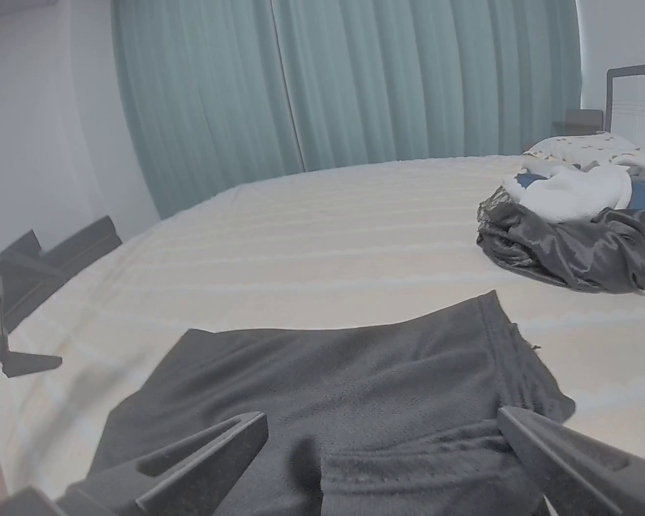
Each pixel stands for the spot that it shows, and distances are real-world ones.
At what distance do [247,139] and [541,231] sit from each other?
1818 millimetres

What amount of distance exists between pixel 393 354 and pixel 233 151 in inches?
75.46

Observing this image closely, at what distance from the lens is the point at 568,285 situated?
0.173 meters

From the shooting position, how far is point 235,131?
167.0cm

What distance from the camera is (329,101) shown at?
139.6 centimetres

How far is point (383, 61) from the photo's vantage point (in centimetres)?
118.9

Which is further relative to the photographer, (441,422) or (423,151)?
(423,151)

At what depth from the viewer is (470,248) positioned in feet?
0.928

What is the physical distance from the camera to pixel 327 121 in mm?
1455

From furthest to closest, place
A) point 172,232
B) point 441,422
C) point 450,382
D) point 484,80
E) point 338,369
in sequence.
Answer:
point 484,80
point 172,232
point 338,369
point 450,382
point 441,422

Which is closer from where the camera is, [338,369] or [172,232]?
[338,369]

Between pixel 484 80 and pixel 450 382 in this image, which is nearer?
pixel 450 382

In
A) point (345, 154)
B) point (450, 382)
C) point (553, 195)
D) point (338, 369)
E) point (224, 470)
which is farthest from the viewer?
point (345, 154)

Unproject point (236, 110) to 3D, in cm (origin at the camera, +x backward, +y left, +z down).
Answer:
(-159.3, 59.9, -98.2)

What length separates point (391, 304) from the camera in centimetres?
22.7

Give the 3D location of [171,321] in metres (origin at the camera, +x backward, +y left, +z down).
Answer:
(-0.304, 0.198, 0.075)

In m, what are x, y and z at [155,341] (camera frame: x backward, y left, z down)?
(-0.273, 0.204, 0.092)

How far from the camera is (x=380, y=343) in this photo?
16.3 cm

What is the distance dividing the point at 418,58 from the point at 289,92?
758 mm

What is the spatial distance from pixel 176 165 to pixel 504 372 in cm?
240.7

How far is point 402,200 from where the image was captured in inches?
20.64

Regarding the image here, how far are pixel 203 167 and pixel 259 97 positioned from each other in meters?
0.703

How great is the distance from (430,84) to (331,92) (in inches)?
21.93
